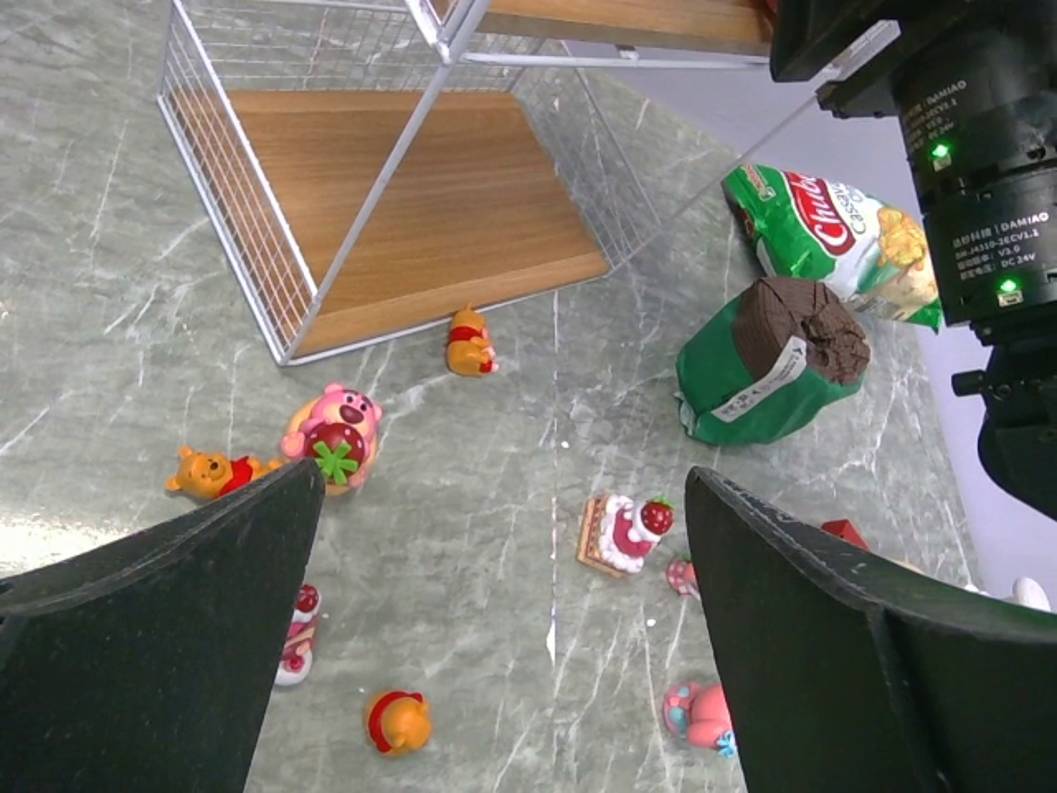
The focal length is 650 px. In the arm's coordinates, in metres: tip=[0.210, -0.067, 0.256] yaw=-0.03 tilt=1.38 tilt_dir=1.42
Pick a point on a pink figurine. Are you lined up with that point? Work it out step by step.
Pink figurine: pixel (294, 664)
Where the gripper would land, going straight down: (260, 611)
Error right in the picture: about 0.017 m
Error up in the picture: about -0.027 m
Picture right, in the arm's axes = (cos(yaw), sin(yaw)) = (cos(-0.03), sin(-0.03)) = (1.000, -0.030)
Picture up, in the arm's axes = (-sin(yaw), cos(yaw)) = (0.030, 1.000)
Move = error right * picture right + error up * picture up = 0.017 * (1.000, -0.030) + (-0.027) * (0.030, 1.000) = (0.016, -0.028) m
Goal = tip + move = (0.210, -0.067) + (0.016, -0.028) = (0.226, -0.095) m
Length of the move = sqrt(0.016^2 + (-0.028)^2) = 0.032 m
Lined up (within 0.02 m)? 0.032 >= 0.02, so no
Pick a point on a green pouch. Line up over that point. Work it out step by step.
Green pouch: pixel (783, 351)
Where the gripper would land, going straight down: (260, 611)
Error right in the picture: about 0.315 m
Error up in the picture: about 0.204 m
Picture right, in the arm's axes = (cos(yaw), sin(yaw)) = (cos(-0.03), sin(-0.03)) = (1.000, -0.030)
Picture up, in the arm's axes = (-sin(yaw), cos(yaw)) = (0.030, 1.000)
Move = error right * picture right + error up * picture up = 0.315 * (1.000, -0.030) + 0.204 * (0.030, 1.000) = (0.321, 0.195) m
Goal = tip + move = (0.210, -0.067) + (0.321, 0.195) = (0.531, 0.128) m
Length of the move = sqrt(0.321^2 + 0.195^2) = 0.376 m
Already lined up (within 0.02 m)? 0.376 >= 0.02, so no
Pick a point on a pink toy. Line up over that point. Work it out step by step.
Pink toy: pixel (696, 711)
Where the gripper would land, going straight down: (260, 611)
Error right in the picture: about 0.281 m
Error up in the picture: about -0.042 m
Picture right, in the arm's axes = (cos(yaw), sin(yaw)) = (cos(-0.03), sin(-0.03)) = (1.000, -0.030)
Picture up, in the arm's axes = (-sin(yaw), cos(yaw)) = (0.030, 1.000)
Move = error right * picture right + error up * picture up = 0.281 * (1.000, -0.030) + (-0.042) * (0.030, 1.000) = (0.280, -0.050) m
Goal = tip + move = (0.210, -0.067) + (0.280, -0.050) = (0.490, -0.117) m
Length of the move = sqrt(0.280^2 + (-0.050)^2) = 0.284 m
Already lined up (within 0.02 m)? 0.284 >= 0.02, so no
